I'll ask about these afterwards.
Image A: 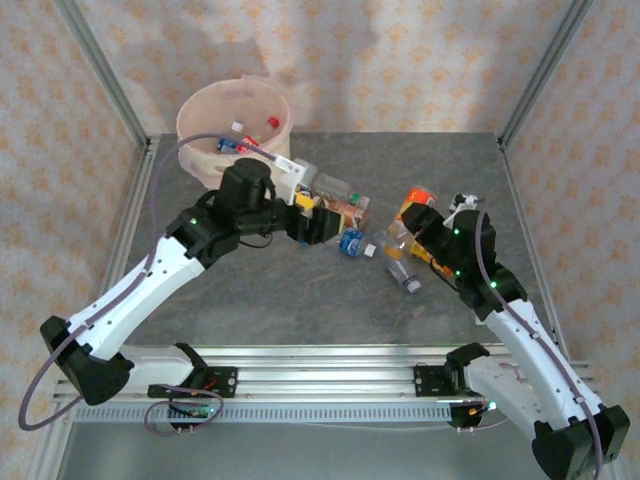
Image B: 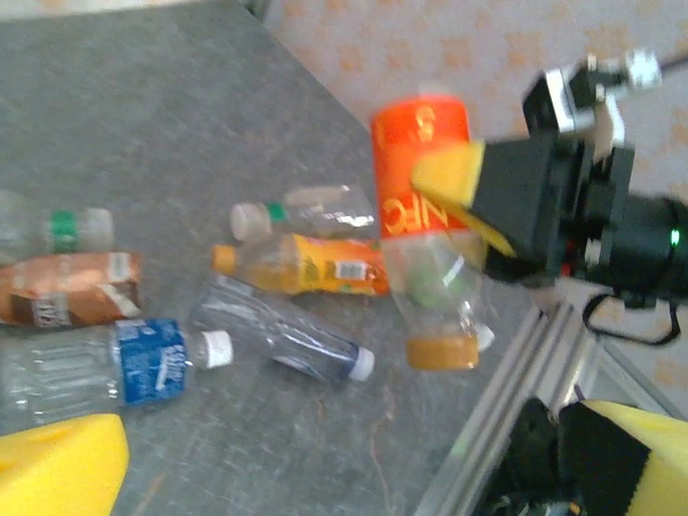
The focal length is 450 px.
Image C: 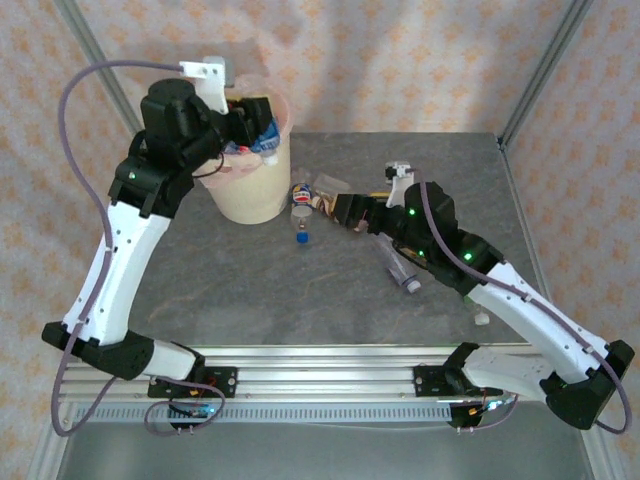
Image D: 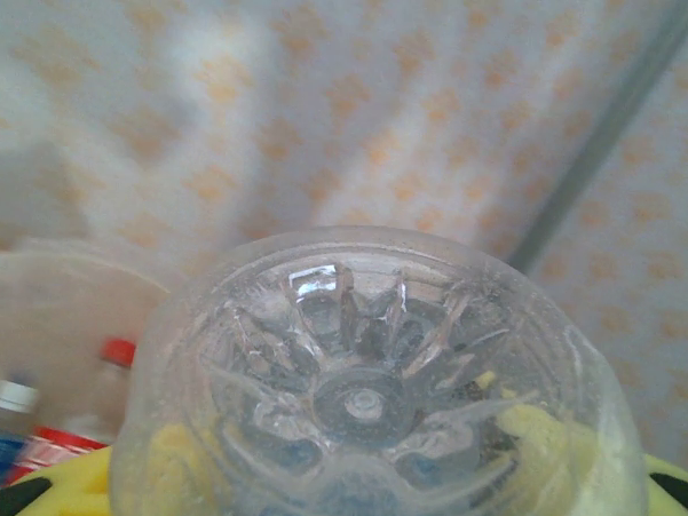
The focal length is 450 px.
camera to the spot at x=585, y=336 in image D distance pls about 82.1 centimetres
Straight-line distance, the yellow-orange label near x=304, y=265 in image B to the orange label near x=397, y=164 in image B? about 22.4 centimetres
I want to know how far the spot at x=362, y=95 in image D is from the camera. about 52.8 centimetres
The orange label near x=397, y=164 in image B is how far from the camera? about 24.7 centimetres
